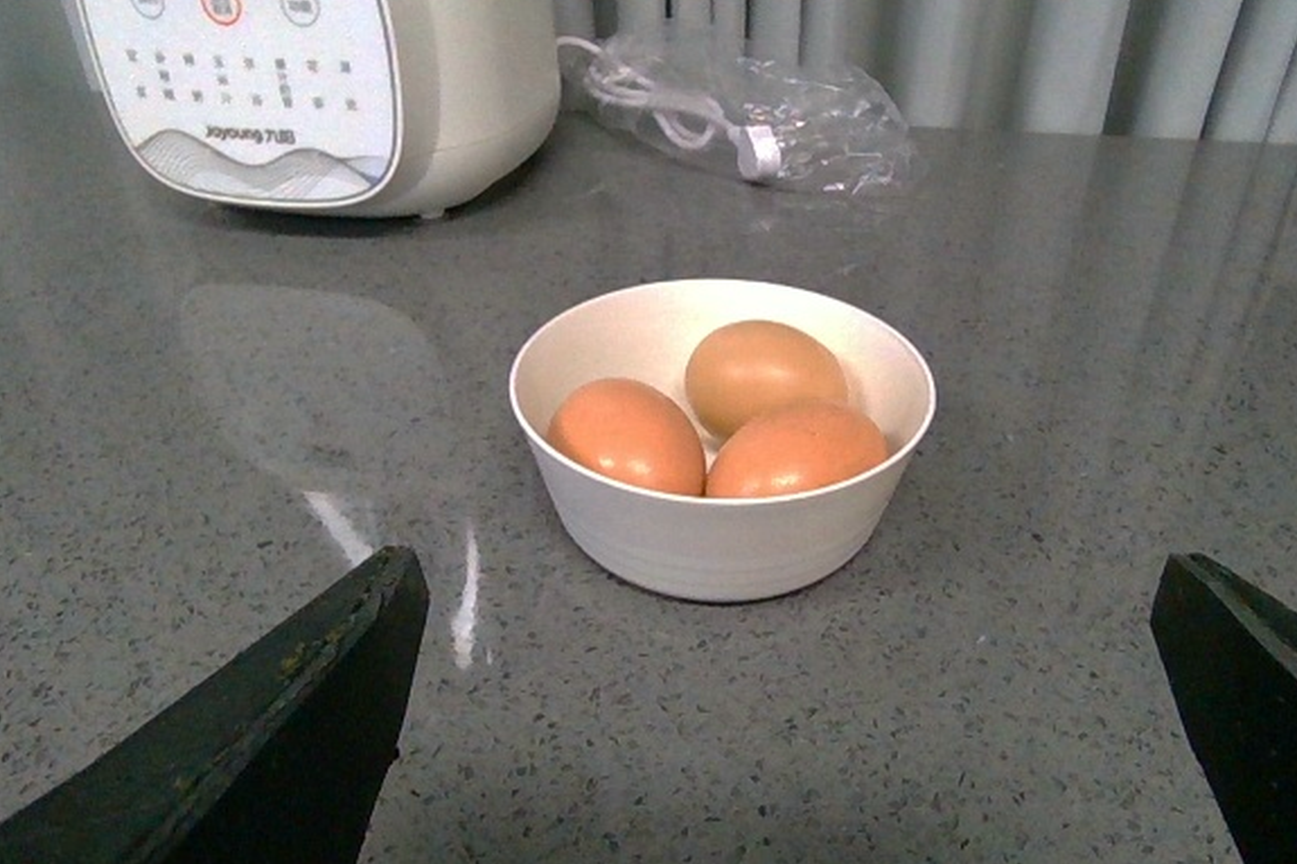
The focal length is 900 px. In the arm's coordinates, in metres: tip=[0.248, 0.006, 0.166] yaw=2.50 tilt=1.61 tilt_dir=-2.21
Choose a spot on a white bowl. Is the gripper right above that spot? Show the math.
White bowl: pixel (695, 549)
Where the gripper would land: below the image
Offset right in the image ≈ -0.011 m
Offset up in the image ≈ 0.095 m
Image right, in the arm's axes = (cos(yaw), sin(yaw)) = (cos(2.50), sin(2.50)) = (-0.801, 0.598)
Image up, in the arm's axes = (-sin(yaw), cos(yaw)) = (-0.598, -0.801)
Move = offset right × image right + offset up × image up = -0.011 × (-0.801, 0.598) + 0.095 × (-0.598, -0.801) = (-0.048, -0.083) m
New position = tip + move = (0.248, 0.006) + (-0.048, -0.083) = (0.200, -0.077) m
Distance to move = √((-0.048)² + (-0.083)²) = 0.096 m
Lined up (within 0.02 m)? 0.096 ≥ 0.02, so no
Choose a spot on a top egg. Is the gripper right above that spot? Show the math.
Top egg: pixel (752, 368)
Where the gripper would land: below the image
Offset right in the image ≈ 0.006 m
Offset up in the image ≈ 0.163 m
Image right, in the arm's axes = (cos(yaw), sin(yaw)) = (cos(2.50), sin(2.50)) = (-0.801, 0.598)
Image up, in the arm's axes = (-sin(yaw), cos(yaw)) = (-0.598, -0.801)
Move = offset right × image right + offset up × image up = 0.006 × (-0.801, 0.598) + 0.163 × (-0.598, -0.801) = (-0.102, -0.127) m
New position = tip + move = (0.248, 0.006) + (-0.102, -0.127) = (0.146, -0.121) m
Distance to move = √((-0.102)² + (-0.127)²) = 0.163 m
Lined up (within 0.02 m)? 0.163 ≥ 0.02, so no
